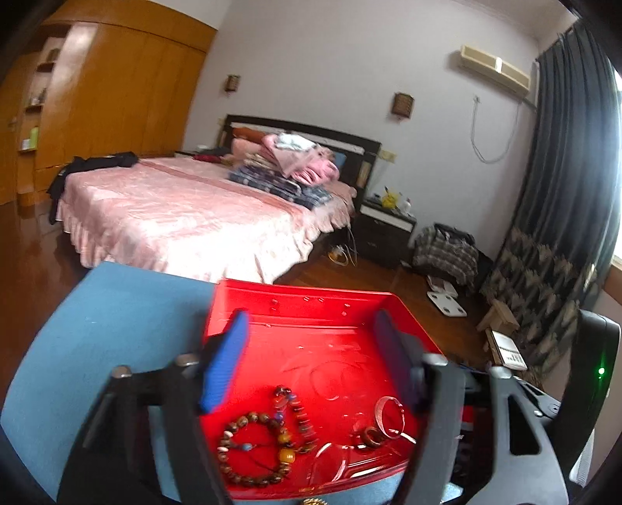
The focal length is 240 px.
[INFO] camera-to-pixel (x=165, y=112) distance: 2.4 m
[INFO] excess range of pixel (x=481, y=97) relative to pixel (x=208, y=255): 0.9 m
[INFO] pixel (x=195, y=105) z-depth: 2.7 m
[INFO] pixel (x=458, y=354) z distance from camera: 1.1 m
